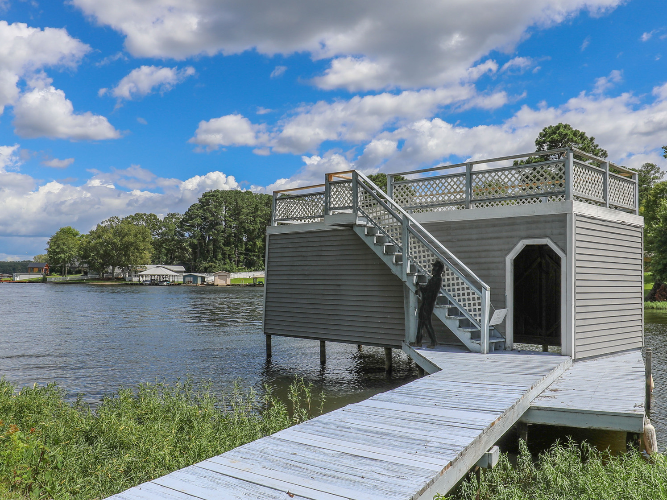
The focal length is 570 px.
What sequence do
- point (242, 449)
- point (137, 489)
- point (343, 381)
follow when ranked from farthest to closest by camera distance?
point (343, 381)
point (242, 449)
point (137, 489)

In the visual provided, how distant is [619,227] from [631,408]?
6271mm

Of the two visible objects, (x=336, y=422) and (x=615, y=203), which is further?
(x=615, y=203)

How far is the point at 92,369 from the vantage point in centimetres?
1627

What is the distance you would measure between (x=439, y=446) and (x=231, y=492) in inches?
82.8

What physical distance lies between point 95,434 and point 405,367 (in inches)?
438

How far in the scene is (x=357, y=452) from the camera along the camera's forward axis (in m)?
5.38

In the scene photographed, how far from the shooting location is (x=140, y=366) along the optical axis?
16.9 meters

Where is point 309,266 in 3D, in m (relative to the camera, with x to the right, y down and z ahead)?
(-0.66, 0.43, 14.55)

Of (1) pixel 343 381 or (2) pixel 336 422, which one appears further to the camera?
(1) pixel 343 381

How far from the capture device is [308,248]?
571 inches

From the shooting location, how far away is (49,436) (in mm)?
7549

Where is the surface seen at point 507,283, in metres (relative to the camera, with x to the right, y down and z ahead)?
(3.45, 0.67, 11.66)

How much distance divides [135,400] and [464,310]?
6.50 metres

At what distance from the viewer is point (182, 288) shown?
76.5 m

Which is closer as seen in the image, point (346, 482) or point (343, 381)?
point (346, 482)

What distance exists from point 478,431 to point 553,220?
630 centimetres

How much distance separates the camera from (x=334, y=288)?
13987 millimetres

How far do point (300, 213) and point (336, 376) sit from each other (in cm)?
491

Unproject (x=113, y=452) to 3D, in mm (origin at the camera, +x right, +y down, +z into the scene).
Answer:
(-2798, 2565, 7105)

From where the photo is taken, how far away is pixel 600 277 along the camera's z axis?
465 inches

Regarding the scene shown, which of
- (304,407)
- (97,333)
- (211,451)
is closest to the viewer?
(211,451)

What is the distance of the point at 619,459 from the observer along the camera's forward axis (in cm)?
725
